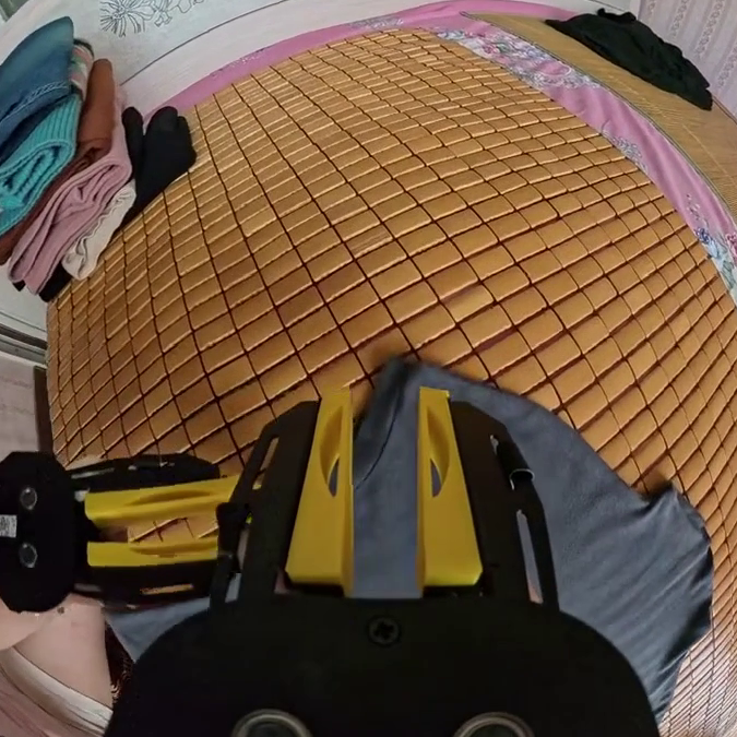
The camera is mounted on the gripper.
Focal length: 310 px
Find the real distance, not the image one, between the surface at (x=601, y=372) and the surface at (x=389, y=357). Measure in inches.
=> 6.3 inches
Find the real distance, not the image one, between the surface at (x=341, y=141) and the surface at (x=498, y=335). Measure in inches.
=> 10.2 inches
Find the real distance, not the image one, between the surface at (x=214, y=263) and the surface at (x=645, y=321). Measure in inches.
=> 15.1 inches
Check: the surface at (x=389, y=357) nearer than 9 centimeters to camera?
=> no
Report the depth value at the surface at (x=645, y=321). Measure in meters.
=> 0.193 meters
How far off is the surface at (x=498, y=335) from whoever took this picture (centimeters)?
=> 20.4 centimeters
